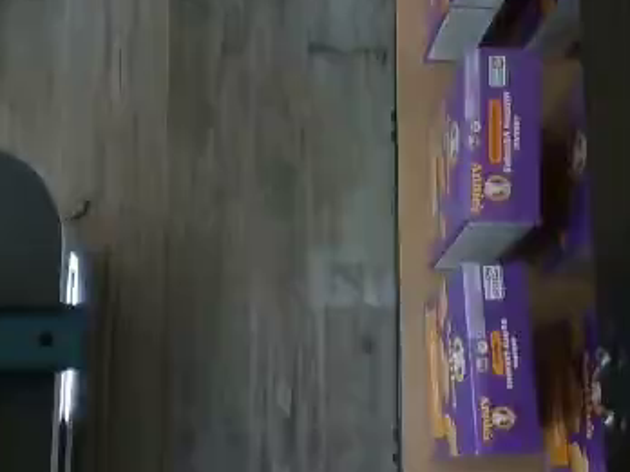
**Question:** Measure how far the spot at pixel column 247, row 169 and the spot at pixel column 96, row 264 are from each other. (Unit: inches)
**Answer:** 6.8 inches

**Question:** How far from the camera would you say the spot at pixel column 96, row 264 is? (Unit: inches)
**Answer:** 41.6 inches

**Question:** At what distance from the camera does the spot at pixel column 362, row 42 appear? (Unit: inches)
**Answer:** 43.2 inches

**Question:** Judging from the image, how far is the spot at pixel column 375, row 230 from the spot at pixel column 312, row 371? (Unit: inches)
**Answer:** 5.9 inches

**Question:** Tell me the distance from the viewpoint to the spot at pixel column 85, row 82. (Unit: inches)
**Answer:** 42.8 inches

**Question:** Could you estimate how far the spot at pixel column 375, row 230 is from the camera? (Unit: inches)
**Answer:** 41.8 inches

